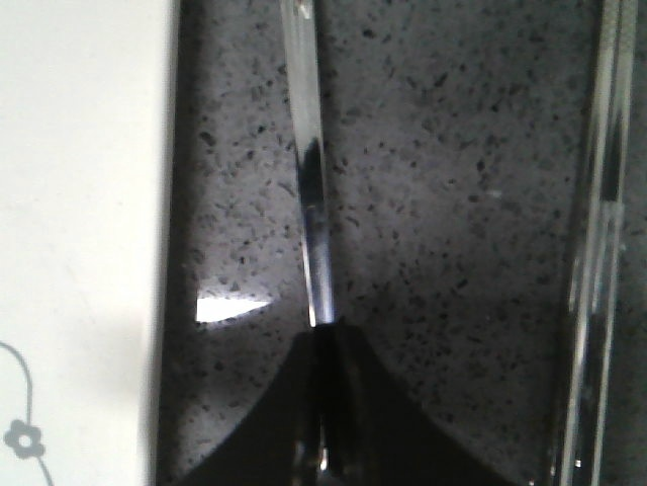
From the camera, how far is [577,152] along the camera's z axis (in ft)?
0.407

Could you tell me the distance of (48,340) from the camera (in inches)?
5.43

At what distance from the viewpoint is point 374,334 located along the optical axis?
0.131 m

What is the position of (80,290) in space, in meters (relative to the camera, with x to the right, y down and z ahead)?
(-0.065, 0.016, 0.136)

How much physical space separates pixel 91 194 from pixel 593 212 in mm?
129

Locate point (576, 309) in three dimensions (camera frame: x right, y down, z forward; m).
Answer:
(0.064, 0.020, 0.126)

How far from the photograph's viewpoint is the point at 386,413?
0.257ft

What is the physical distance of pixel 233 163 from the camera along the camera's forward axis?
13.2 cm

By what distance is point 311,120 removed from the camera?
5.08 inches

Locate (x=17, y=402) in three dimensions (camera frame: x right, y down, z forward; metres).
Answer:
(-0.084, 0.048, 0.140)

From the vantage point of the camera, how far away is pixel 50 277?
0.449 ft

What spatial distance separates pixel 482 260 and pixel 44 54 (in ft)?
0.416

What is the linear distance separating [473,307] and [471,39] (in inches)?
2.64

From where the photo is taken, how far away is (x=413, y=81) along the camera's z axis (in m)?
0.127

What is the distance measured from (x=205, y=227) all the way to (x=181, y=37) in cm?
5.0

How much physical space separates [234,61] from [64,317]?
83mm

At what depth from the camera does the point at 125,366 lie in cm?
13.6

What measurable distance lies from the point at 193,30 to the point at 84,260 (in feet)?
0.223
